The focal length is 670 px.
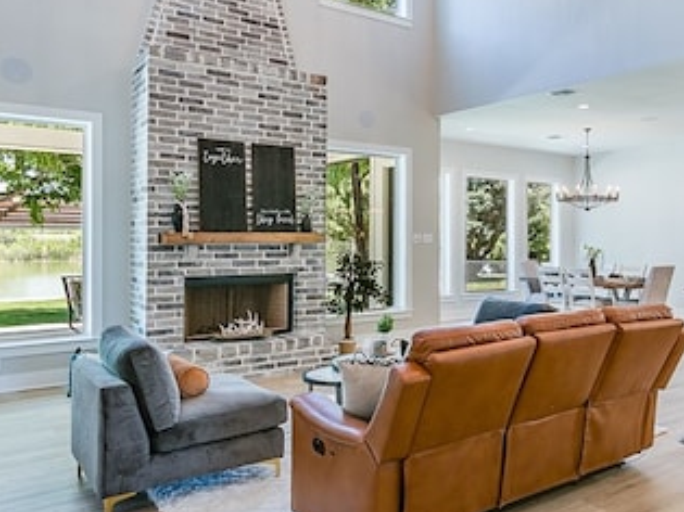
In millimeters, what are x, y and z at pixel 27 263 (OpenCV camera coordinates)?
(-3003, 54, 7308)

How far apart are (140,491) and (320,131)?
462 centimetres

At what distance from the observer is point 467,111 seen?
8.55 metres

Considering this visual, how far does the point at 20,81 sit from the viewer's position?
21.7 feet

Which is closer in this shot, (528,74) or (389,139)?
(528,74)

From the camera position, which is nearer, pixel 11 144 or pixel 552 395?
pixel 552 395

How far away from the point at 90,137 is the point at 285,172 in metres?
1.84

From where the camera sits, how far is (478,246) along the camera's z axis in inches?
461

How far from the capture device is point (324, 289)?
753 cm

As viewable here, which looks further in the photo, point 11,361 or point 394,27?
point 394,27

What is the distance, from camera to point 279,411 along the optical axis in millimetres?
4118

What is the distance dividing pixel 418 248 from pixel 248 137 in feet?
9.61

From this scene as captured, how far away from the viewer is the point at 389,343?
15.4 feet

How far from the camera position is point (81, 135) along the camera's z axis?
7.08 metres

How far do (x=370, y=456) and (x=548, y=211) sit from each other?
10.7 meters

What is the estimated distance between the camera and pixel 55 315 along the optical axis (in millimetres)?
7442

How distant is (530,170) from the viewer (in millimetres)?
12244

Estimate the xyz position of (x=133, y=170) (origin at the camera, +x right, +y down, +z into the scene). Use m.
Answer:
(-1.97, -0.86, 7.05)

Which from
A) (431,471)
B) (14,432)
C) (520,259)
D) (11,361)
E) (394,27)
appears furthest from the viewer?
(520,259)

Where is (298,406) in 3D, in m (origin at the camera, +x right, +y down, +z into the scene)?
(-0.19, 0.73, 3.43)

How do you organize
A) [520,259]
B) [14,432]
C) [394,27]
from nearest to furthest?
1. [14,432]
2. [394,27]
3. [520,259]

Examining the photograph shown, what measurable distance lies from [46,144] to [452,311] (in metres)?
6.54

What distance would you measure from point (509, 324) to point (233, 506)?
1.76 metres
